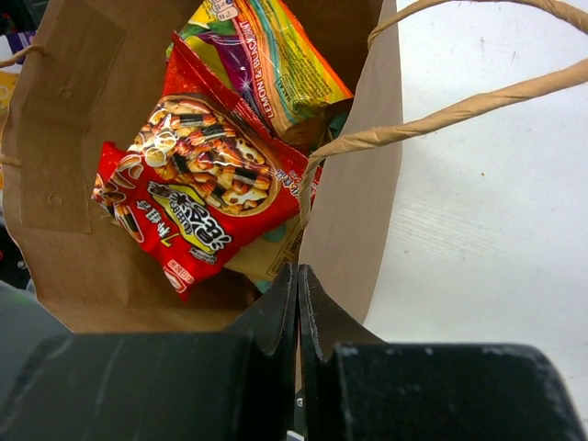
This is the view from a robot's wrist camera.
Input: In this picture, how far from the camera is the point at (x=96, y=96) in metres? Roughly is fine.
Output: 0.24
Input: From the camera's point of view, is the point at (x=94, y=152) more than 0.14 meters away? (yes/no)
Output: yes
Input: camera to the point at (x=57, y=163) distance pls
Measure in metres. Roughly is fine.
Output: 0.23
Input: How far does the camera sit from the point at (x=173, y=169) in metres? Roughly is fine.
Output: 0.18
Input: distance from camera to the point at (x=50, y=132) in metres? Roughly is fine.
Output: 0.23
Input: I'm checking: the point at (x=502, y=338) further than 0.6 meters from the camera? (yes/no)
Output: no
